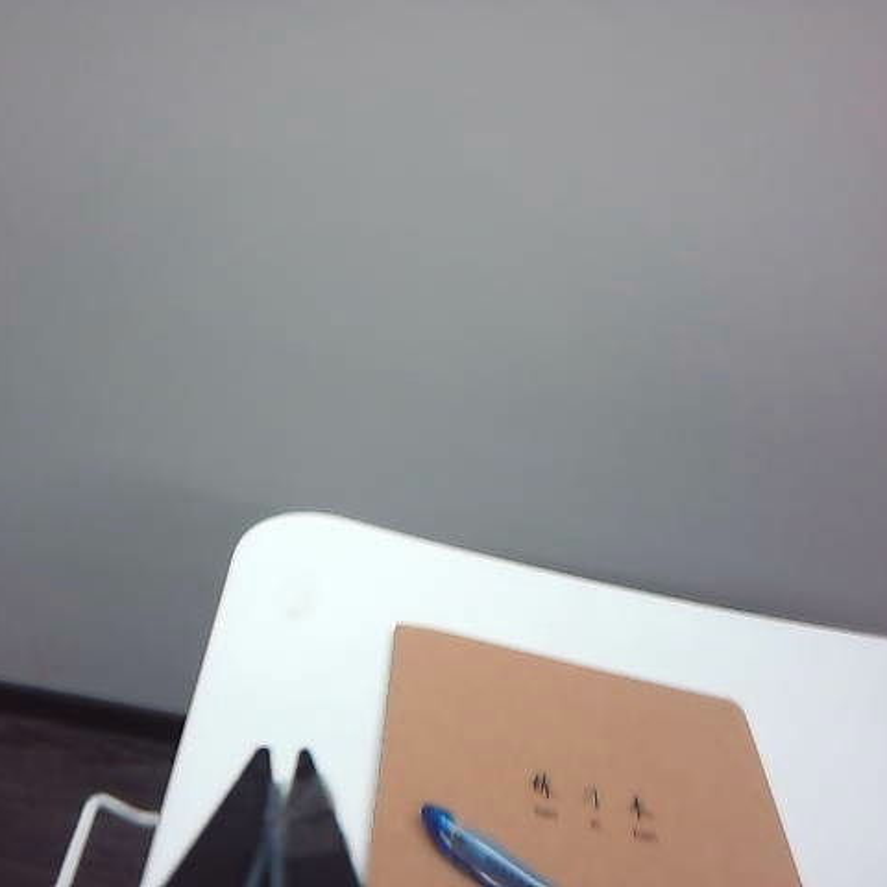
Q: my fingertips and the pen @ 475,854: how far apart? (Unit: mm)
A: 260 mm.
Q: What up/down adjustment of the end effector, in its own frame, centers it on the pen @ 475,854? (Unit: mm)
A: 212 mm down.
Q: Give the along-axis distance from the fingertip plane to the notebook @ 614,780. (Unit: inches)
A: 7.5 in.
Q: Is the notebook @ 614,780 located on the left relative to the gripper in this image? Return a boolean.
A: False
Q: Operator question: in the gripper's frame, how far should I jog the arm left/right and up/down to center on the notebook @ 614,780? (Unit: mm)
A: 119 mm right / 230 mm down.
